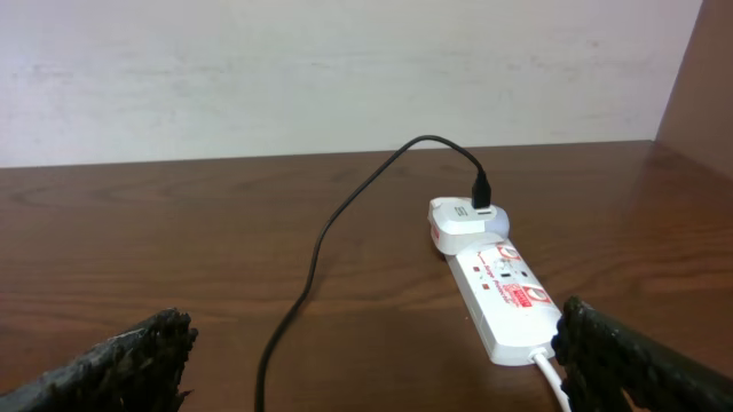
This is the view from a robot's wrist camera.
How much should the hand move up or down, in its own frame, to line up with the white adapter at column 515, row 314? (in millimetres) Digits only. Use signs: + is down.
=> 117
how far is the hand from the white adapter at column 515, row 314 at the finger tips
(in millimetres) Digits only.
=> 218
